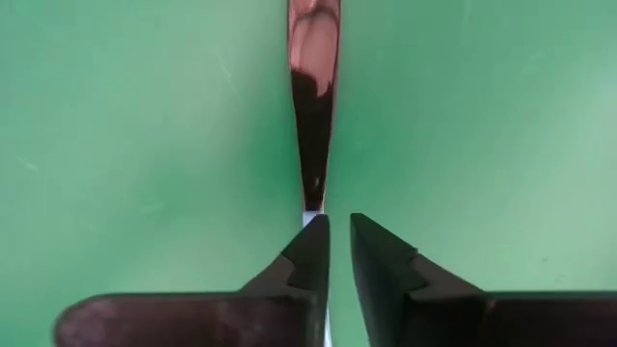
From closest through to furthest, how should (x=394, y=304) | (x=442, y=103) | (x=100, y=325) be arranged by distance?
(x=100, y=325) → (x=394, y=304) → (x=442, y=103)

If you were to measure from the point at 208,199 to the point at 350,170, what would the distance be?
2.39 inches

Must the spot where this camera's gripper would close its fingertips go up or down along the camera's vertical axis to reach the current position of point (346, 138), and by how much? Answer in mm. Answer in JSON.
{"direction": "up", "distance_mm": 35}

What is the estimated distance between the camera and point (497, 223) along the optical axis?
150 mm

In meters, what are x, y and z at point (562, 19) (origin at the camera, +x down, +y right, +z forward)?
(-0.066, 0.106, 0.131)

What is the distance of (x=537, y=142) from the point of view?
143 mm

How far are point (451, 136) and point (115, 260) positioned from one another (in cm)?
15.4

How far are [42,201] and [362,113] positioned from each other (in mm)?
132

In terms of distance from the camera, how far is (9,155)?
4.58 inches

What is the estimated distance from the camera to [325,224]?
0.313 feet

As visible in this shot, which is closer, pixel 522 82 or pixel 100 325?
pixel 100 325

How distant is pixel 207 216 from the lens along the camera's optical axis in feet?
0.432

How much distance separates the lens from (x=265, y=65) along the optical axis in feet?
0.394

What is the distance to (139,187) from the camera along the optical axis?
0.410 ft

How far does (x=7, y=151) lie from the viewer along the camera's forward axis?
0.116 metres

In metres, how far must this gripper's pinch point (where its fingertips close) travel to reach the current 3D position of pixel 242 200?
0.046

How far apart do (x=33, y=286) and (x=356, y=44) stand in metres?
0.166

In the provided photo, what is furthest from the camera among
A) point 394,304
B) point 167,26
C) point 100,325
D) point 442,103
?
point 442,103

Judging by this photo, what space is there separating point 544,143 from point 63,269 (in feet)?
0.718

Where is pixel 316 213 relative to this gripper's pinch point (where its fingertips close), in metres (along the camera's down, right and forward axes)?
(-0.003, -0.008, 0.025)

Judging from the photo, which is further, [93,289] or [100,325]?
[93,289]

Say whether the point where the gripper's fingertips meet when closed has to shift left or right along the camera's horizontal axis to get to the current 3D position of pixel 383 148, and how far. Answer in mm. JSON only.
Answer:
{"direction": "right", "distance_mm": 21}

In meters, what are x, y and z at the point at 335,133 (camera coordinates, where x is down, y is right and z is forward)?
(-0.018, 0.010, 0.130)

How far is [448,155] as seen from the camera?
13.9 cm

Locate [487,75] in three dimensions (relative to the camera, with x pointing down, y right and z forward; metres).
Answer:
(-0.043, 0.075, 0.132)

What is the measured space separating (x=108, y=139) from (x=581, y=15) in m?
0.200

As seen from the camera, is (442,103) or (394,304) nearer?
(394,304)
